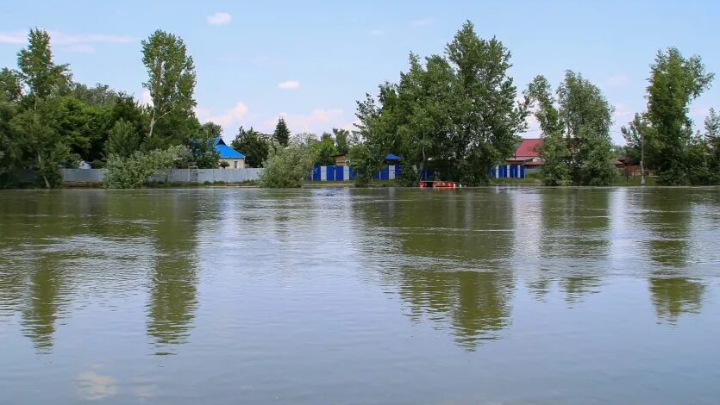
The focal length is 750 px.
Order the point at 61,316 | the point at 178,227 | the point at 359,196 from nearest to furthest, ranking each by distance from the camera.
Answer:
the point at 61,316
the point at 178,227
the point at 359,196

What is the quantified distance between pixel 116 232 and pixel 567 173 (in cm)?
6141

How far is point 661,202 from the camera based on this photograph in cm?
3989

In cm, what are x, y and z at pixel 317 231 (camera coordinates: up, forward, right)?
(-86, 2229, -126)

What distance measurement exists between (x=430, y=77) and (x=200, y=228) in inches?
2167

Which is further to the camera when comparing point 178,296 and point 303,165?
point 303,165

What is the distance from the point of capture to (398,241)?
764 inches

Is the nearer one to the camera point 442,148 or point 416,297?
point 416,297

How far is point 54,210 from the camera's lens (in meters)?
33.7

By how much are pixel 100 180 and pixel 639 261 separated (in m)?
67.3

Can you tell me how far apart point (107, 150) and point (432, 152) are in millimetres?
31940

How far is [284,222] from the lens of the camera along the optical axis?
2571 centimetres

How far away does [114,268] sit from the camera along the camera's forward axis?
555 inches

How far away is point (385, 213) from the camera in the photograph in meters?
31.6

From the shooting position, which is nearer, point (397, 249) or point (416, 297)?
point (416, 297)

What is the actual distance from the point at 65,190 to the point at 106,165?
477cm

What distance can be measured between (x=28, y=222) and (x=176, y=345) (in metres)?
20.3

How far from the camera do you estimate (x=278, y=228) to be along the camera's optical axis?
23.1 meters

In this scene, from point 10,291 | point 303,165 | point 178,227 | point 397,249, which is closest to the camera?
point 10,291

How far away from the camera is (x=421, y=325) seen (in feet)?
30.0

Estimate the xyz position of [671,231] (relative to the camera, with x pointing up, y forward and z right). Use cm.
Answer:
(-84, 2178, 902)

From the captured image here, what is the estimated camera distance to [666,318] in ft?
31.4

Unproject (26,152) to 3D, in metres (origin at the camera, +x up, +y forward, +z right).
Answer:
(4.70, 69.22, -31.08)
